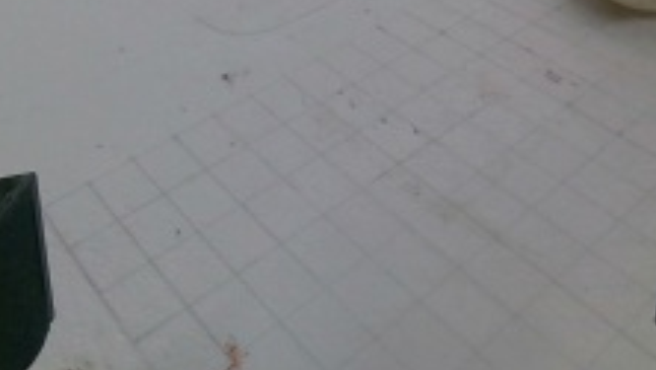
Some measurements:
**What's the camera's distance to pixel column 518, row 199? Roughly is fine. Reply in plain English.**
The range from the camera to pixel column 518, row 199 is 24 centimeters.

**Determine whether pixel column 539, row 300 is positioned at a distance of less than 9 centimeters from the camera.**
no

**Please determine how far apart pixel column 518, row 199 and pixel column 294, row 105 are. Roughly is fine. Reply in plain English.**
As the crow flies, pixel column 518, row 199 to pixel column 294, row 105 is 10 centimeters.

